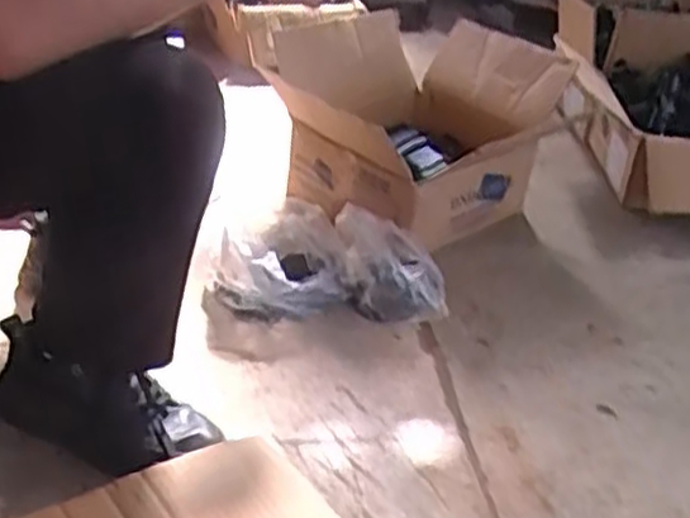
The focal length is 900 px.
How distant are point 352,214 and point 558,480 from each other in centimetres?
44.7

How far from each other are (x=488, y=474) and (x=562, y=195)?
772mm

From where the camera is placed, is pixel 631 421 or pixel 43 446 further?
pixel 631 421

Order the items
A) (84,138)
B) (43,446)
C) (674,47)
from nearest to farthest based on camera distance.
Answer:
(84,138)
(43,446)
(674,47)

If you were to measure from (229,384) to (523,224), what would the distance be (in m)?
0.622

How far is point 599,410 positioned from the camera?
1093mm

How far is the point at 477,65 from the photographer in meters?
1.552

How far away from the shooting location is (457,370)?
1143mm

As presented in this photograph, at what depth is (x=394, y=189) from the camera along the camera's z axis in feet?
4.459

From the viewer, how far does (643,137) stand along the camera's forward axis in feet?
5.079

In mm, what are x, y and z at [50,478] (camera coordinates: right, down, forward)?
(-306, 227, 924)

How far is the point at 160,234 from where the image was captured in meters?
0.780

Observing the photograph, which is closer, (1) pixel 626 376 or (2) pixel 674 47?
(1) pixel 626 376

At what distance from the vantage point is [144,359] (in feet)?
2.976

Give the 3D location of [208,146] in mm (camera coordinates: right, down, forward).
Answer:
(-107, -88, 699)

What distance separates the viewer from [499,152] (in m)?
1.357

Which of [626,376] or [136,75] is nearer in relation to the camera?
[136,75]

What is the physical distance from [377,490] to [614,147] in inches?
37.98

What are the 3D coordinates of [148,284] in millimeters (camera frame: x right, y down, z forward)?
(-183, 24, 835)

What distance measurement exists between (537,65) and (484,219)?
0.287 metres

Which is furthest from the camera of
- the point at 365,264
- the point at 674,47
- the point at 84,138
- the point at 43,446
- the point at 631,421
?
the point at 674,47

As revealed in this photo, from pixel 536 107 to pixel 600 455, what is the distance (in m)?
0.716

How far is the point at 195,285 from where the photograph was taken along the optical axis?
1208 millimetres
